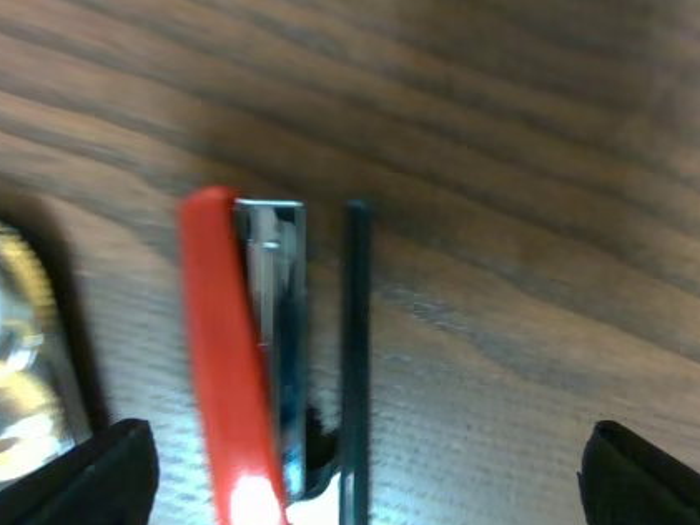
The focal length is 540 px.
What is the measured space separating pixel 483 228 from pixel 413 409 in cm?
4.9

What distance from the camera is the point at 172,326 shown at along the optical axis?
13.5 centimetres

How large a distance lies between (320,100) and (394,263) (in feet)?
0.14

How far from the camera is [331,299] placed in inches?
5.28

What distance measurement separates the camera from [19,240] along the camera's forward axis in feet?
0.43

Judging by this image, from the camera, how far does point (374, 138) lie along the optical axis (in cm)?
13.0

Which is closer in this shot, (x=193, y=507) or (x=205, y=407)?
(x=205, y=407)

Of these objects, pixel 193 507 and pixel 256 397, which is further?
pixel 193 507

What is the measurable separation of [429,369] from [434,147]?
0.181ft

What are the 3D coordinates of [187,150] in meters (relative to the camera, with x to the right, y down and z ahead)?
(-0.039, -0.027, 0.130)

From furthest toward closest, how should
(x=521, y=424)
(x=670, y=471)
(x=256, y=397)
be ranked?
1. (x=521, y=424)
2. (x=256, y=397)
3. (x=670, y=471)

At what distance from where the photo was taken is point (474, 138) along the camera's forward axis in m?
0.13

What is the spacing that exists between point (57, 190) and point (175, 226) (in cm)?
3.0

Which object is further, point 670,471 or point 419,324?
point 419,324

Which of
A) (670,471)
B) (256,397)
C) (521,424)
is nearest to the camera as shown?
(670,471)

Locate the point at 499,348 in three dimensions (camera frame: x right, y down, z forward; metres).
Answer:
(0.038, 0.022, 0.135)

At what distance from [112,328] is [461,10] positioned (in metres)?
0.12

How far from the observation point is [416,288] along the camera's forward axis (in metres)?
0.13

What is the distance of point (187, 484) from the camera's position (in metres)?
0.14

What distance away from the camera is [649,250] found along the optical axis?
13.2cm

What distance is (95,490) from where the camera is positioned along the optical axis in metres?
0.08

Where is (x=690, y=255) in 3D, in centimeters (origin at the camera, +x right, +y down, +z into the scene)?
(8.5, -0.2, 13.2)

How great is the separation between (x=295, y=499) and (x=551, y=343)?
0.07m
